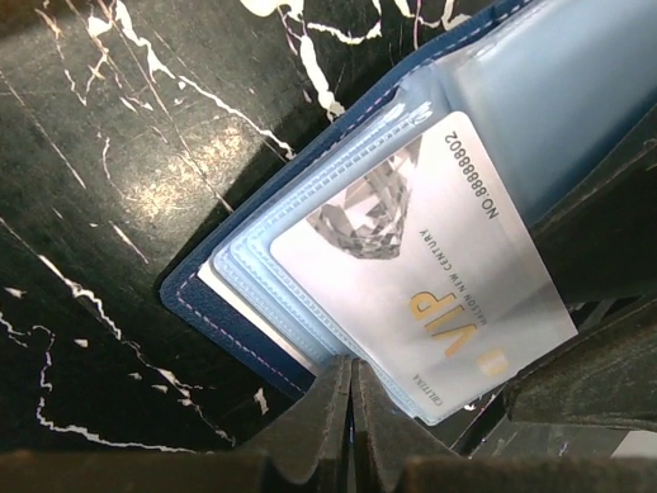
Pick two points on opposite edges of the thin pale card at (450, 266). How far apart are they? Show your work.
True size ≈ 5.4 cm
Edge pixels: (350, 337), (519, 219)
Size in the image = √((519 - 350)² + (337 - 219)²) = 206 px
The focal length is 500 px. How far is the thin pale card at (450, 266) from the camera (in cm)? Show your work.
Distance from the camera = focal length × true size / size in the image = 500 × 5.4 / 206 = 13.1 cm
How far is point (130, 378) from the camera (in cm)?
11.9
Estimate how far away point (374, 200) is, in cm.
11.7
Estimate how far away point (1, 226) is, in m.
0.095
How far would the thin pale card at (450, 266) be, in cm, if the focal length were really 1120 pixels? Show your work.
Distance from the camera = focal length × true size / size in the image = 1120 × 5.4 / 206 = 29.4 cm
